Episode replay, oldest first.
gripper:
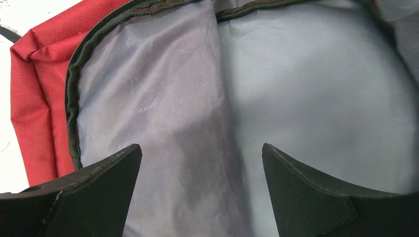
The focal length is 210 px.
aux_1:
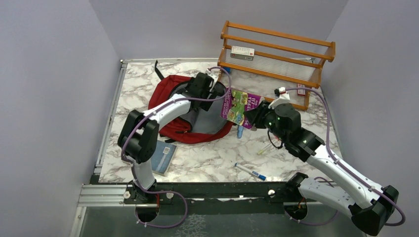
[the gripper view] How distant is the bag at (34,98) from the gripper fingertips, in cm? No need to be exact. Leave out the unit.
22

